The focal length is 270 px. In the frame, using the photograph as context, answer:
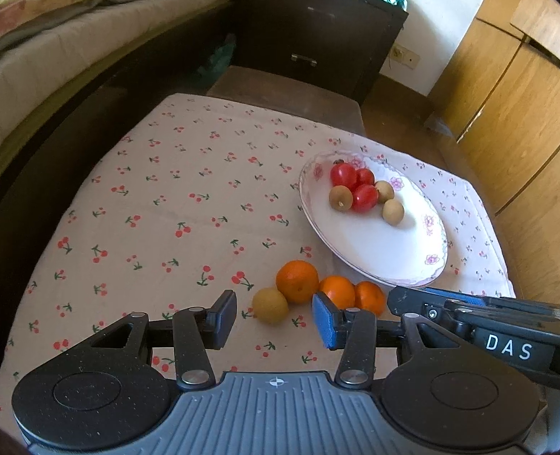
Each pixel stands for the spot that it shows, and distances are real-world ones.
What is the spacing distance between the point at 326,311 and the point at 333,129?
0.340 meters

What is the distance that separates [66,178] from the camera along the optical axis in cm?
20.7

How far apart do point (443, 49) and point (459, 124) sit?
45.1 centimetres

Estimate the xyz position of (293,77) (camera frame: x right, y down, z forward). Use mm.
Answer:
(52, -552, 877)

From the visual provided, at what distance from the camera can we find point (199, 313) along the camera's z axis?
10.1cm

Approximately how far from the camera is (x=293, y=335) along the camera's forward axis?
19.6 centimetres

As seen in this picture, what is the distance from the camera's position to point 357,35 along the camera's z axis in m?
0.716

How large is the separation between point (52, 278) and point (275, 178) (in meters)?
0.246

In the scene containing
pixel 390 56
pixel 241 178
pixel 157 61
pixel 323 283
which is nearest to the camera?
pixel 323 283

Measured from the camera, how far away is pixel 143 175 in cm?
24.4

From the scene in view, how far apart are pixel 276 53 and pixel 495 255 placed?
34.79 inches

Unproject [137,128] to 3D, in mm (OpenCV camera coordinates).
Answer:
(-177, -124, 286)

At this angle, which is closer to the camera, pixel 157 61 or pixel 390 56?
pixel 157 61

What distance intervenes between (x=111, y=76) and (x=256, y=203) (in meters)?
0.247

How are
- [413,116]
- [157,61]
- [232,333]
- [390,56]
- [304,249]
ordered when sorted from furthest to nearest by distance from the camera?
[413,116] > [390,56] > [157,61] > [304,249] > [232,333]

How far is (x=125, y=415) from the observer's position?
0.132ft

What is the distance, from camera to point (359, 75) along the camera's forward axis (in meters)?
0.845

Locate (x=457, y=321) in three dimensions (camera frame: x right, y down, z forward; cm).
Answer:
(8.7, 4.5, 10.4)

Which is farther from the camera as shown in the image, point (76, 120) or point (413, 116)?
point (413, 116)

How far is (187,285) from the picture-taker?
0.640ft

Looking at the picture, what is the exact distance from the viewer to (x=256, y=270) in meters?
0.221

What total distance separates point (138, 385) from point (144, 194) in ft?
0.703

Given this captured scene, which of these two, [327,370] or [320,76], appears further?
[320,76]
